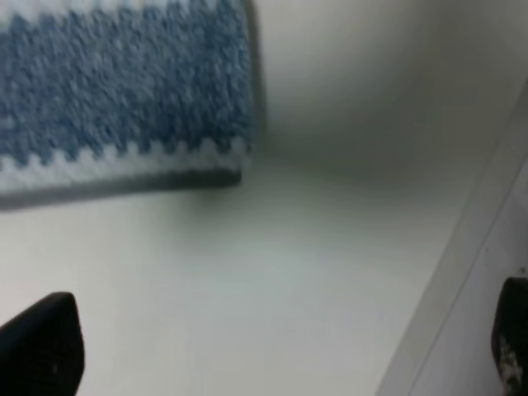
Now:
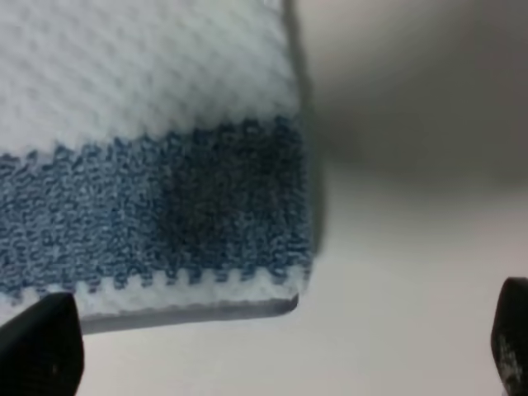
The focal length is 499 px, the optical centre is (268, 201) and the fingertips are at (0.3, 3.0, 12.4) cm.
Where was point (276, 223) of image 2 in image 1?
[220, 95]
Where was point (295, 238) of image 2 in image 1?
[238, 111]
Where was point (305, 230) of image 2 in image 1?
[246, 105]
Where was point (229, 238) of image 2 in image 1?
[177, 113]
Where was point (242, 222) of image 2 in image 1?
[188, 97]
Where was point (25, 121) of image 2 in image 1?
out of view
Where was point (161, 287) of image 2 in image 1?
[111, 159]
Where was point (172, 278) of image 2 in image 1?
[122, 150]
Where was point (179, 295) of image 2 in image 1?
[129, 166]
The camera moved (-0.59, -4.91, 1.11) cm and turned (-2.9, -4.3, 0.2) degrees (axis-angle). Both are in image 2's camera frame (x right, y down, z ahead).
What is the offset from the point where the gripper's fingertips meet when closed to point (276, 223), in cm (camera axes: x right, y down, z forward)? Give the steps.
Match in image 1: (220, 95)
Lens distortion: small
With the camera's turn undone = (220, 95) rotated by (2.9, 4.3, -0.2) degrees = (257, 69)
Disparity in y = 69 − 223 = -154 px
Pixels from centre = 69 − 201 = -132 px
Depth = (focal length × move down − pixels from centre × move ahead) ÷ disparity = (499 × (-4.91) − (-132) × 1.11) ÷ (-154) = (-2450.09 − (-146.52)) ÷ (-154) = -2303.57 ÷ (-154) = 15.0 cm
Right of the camera = (x − centre x) × depth ÷ focal length = (276 − 268) × 15.0 ÷ 499 = 0.2 cm
Down from the camera = (y − centre y) × depth ÷ focal length = (223 − 201) × 15.0 ÷ 499 = 0.7 cm
Offset = (right, down, depth) − fingertips = (0.2, 0.7, 15.0) − (0.3, 3.0, 12.4) = (-0.1, -2.3, 2.6) cm
Between the fingers? no
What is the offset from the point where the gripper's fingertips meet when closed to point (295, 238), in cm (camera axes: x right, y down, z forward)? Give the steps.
Match in image 1: (238, 111)
Lens distortion: small
With the camera's turn undone = (238, 111) rotated by (2.9, 4.3, -0.2) degrees = (275, 85)
Disparity in y = 85 − 238 = -153 px
Pixels from centre = 85 − 201 = -116 px
Depth = (focal length × move down − pixels from centre × move ahead) ÷ disparity = (499 × (-4.91) − (-116) × 1.11) ÷ (-153) = (-2450.09 − (-128.76)) ÷ (-153) = -2321.33 ÷ (-153) = 15.2 cm
Right of the camera = (x − centre x) × depth ÷ focal length = (295 − 268) × 15.2 ÷ 499 = 0.8 cm
Down from the camera = (y − centre y) × depth ÷ focal length = (238 − 201) × 15.2 ÷ 499 = 1.1 cm
Offset = (right, down, depth) − fingertips = (0.8, 1.1, 15.2) − (0.3, 3.0, 12.4) = (0.5, -1.9, 2.8) cm
Between the fingers? no
